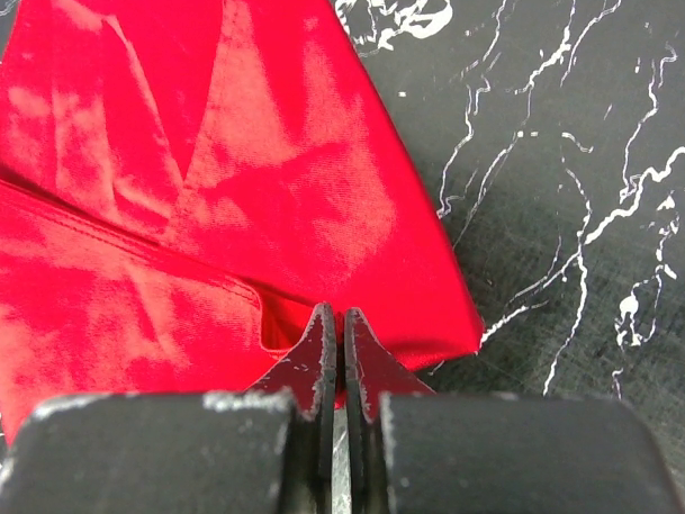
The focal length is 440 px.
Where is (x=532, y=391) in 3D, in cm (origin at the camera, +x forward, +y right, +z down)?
(16.8, 7.4, 5.2)

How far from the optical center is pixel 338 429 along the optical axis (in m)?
0.09

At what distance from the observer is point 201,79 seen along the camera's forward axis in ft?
0.73

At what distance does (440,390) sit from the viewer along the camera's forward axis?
0.581 ft

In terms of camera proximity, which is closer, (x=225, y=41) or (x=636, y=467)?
(x=636, y=467)

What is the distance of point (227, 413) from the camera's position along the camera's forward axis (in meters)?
0.03

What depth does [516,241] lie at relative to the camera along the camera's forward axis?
177 mm

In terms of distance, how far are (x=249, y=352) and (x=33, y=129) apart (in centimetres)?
18.4

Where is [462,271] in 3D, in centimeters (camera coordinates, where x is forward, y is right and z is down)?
(18.1, 5.0, 0.6)

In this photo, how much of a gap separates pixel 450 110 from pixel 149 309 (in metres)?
0.17

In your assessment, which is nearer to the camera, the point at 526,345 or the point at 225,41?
the point at 526,345

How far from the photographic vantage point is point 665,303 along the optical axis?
0.16 metres

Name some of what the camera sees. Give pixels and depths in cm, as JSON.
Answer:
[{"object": "red napkin", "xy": [151, 210], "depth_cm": 21.9}]

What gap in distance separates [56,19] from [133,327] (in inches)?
7.39

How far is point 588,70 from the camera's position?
179mm

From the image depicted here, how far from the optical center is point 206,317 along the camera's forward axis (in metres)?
0.20

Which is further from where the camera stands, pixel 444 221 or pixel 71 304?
pixel 71 304

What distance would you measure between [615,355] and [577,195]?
0.209 ft
